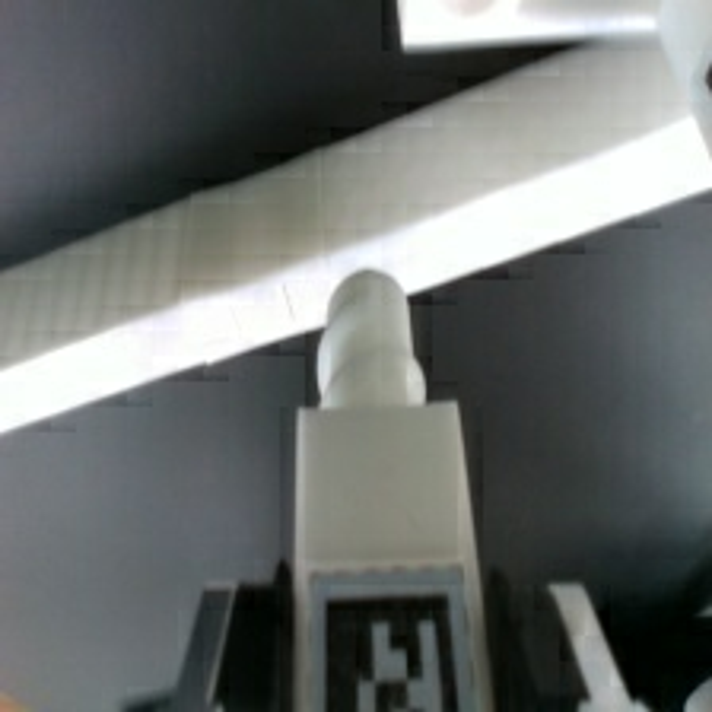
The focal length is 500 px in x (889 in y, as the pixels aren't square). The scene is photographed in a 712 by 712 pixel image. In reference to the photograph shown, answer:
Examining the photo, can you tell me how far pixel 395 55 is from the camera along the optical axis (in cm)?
16.5

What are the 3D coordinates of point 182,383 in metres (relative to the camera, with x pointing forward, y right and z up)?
(0.227, -0.080, -0.008)

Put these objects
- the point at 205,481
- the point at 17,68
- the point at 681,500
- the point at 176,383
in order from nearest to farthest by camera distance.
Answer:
the point at 17,68 < the point at 176,383 < the point at 205,481 < the point at 681,500

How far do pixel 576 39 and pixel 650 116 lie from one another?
2.8 centimetres

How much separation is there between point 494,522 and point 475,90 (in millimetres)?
194

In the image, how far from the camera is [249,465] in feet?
0.840

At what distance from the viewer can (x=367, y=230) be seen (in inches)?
6.55

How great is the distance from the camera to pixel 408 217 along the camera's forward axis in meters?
0.165

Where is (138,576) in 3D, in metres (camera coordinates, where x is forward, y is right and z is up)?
(0.298, -0.132, -0.075)

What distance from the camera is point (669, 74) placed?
0.164 metres

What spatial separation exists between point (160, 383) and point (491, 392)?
0.161 m

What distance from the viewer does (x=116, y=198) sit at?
0.184 m

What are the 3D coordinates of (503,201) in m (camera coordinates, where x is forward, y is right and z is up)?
(0.163, 0.046, 0.027)

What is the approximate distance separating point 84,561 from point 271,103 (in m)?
0.204

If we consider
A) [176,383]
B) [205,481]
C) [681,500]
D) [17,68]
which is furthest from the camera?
[681,500]

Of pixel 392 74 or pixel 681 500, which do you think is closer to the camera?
pixel 392 74

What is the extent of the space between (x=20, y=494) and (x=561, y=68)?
0.269 meters

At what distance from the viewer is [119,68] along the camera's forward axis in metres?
0.161

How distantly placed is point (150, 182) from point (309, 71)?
6.4cm

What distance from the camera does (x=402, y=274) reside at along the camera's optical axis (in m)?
0.173

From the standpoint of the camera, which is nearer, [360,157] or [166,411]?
[360,157]

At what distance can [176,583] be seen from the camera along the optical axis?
11.97 inches
